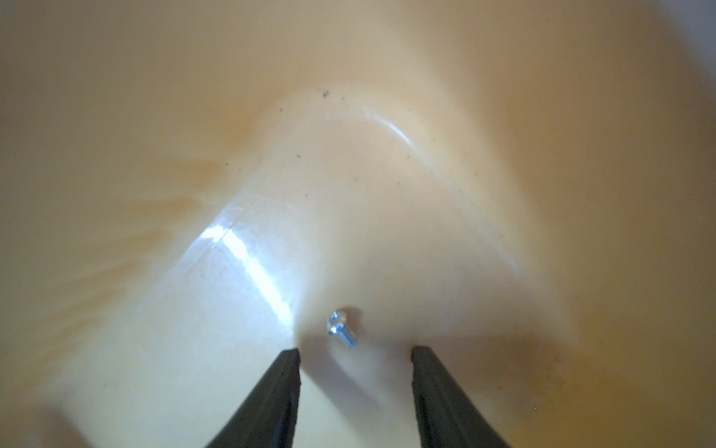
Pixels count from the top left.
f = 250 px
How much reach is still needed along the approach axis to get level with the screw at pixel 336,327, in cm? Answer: 1.0
